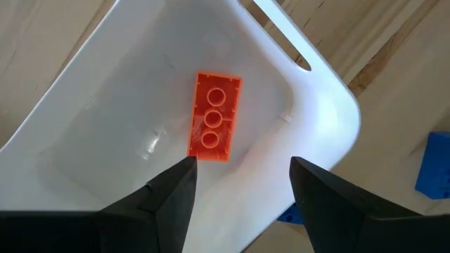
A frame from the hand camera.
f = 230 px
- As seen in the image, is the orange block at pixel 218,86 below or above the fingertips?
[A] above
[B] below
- [A]
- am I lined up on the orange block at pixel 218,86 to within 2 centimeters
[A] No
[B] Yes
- [A]
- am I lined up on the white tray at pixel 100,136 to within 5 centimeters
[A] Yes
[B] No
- [B]
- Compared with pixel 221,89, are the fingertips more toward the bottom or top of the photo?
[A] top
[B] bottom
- [B]
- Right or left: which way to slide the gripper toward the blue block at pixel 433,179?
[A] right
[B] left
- [A]
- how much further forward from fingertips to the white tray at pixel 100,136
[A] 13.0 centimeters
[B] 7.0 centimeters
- [B]
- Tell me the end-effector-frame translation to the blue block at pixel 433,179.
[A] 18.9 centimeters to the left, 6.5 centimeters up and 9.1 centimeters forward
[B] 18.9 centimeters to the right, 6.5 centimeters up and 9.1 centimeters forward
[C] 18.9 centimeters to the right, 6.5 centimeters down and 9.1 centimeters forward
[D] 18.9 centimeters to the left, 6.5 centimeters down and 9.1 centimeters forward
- [C]
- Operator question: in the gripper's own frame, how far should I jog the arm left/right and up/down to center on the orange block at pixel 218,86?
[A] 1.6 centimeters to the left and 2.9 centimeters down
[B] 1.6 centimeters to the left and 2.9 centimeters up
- [B]
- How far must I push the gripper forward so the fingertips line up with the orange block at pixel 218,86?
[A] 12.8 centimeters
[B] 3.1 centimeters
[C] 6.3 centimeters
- [C]
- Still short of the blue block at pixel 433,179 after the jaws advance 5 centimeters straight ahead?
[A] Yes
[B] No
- [A]
